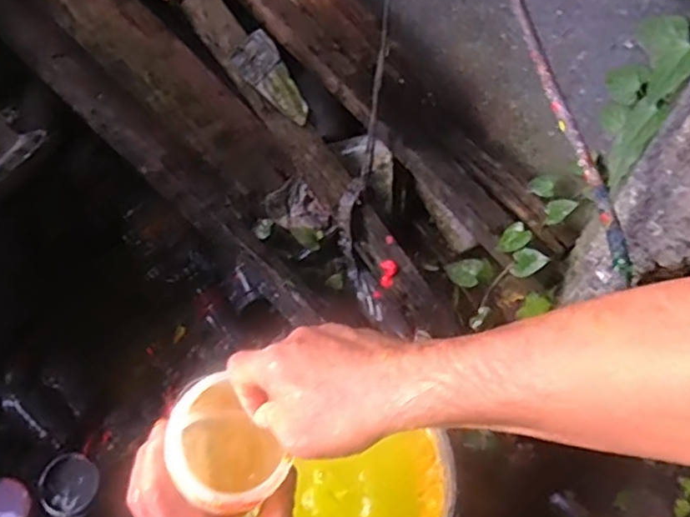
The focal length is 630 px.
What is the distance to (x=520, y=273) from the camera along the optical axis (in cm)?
106.3

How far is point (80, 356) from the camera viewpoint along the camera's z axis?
107.6 cm

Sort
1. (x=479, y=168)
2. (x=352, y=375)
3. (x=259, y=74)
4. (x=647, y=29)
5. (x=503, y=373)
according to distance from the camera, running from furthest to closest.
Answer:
(x=479, y=168) → (x=259, y=74) → (x=647, y=29) → (x=352, y=375) → (x=503, y=373)

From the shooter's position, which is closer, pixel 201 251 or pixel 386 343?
pixel 386 343

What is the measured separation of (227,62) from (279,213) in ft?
0.855

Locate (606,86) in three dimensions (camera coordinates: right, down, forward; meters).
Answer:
(0.399, -0.262, 0.966)

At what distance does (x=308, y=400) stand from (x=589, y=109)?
86.2 cm

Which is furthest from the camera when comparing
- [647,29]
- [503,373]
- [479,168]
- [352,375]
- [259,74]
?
[479,168]

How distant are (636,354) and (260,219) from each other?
811mm

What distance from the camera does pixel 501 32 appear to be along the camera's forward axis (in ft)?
3.480

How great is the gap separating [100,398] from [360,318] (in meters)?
0.472

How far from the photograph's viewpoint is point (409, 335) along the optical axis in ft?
3.625

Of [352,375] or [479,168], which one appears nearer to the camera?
[352,375]

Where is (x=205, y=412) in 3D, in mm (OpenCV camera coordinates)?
(-131, 145, 587)

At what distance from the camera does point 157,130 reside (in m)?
1.067

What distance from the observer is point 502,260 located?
109.8 centimetres

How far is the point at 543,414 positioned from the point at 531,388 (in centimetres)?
1.8

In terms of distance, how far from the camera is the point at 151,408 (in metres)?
1.102

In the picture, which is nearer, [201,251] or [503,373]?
[503,373]

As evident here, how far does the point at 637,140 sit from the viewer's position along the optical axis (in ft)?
2.934

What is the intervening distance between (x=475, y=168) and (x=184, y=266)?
0.576 m

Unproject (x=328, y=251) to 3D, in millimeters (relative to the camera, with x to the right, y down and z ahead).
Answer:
(-29, -12, 1088)

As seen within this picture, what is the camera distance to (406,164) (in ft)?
3.624
